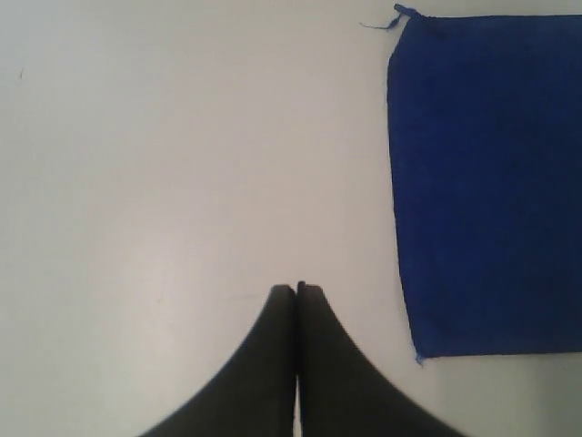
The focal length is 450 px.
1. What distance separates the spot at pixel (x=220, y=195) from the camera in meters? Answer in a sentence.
By my estimate, the spot at pixel (x=220, y=195) is 0.386 m from the camera.
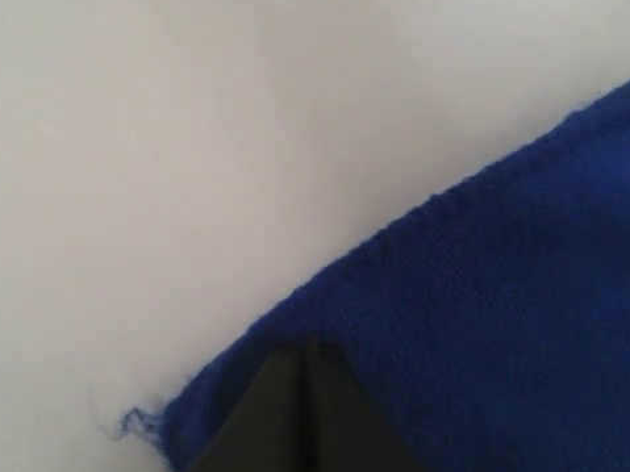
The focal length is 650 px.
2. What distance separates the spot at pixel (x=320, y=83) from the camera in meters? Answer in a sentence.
By my estimate, the spot at pixel (x=320, y=83) is 0.154 m from the camera.
